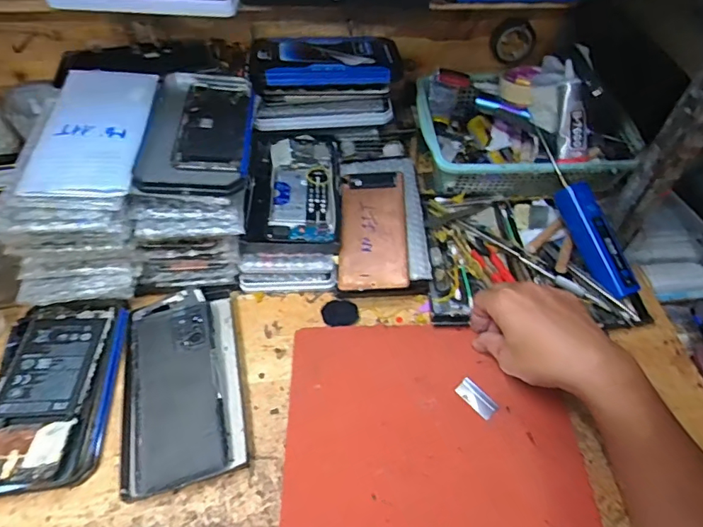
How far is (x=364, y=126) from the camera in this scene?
0.576m

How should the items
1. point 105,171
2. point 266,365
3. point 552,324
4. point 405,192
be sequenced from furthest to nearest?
point 405,192 → point 266,365 → point 105,171 → point 552,324

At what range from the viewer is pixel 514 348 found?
1.263 ft

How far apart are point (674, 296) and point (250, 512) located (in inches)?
22.58

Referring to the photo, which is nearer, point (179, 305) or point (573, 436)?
point (573, 436)

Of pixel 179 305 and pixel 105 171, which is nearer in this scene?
pixel 105 171

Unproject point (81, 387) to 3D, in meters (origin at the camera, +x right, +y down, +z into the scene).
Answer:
(-0.233, 0.106, 0.429)

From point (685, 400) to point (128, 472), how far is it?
0.490 metres

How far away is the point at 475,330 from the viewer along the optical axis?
0.464 m

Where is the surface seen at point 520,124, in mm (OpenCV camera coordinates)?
(207, -169, 543)

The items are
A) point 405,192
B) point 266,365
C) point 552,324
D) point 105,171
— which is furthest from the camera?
point 405,192

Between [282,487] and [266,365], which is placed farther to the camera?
[266,365]

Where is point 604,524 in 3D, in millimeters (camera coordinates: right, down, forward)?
(202, 208, 372)

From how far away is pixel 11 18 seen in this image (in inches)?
20.84

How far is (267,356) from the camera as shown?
0.467 meters

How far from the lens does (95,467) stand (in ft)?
1.341

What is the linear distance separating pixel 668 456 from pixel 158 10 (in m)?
0.580

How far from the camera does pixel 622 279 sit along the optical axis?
0.462m

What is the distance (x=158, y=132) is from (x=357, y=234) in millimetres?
221

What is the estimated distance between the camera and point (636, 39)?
0.467m

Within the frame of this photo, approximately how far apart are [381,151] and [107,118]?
1.030 ft

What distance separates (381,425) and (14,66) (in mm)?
588

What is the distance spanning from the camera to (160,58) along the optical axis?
51.3 centimetres
